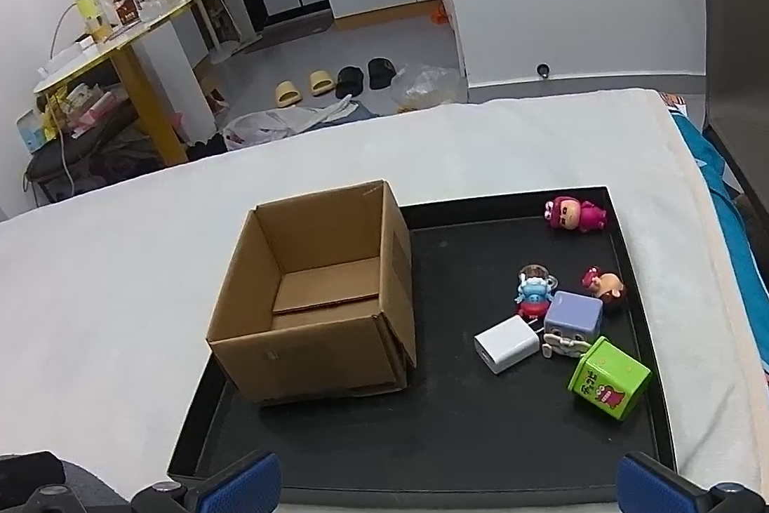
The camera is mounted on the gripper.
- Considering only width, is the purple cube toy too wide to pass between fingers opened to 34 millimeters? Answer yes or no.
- yes
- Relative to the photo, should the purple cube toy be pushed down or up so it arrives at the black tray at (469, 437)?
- down
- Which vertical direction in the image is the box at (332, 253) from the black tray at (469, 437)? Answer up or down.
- up
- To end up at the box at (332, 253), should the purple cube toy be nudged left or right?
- left
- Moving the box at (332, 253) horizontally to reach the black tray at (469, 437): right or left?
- right
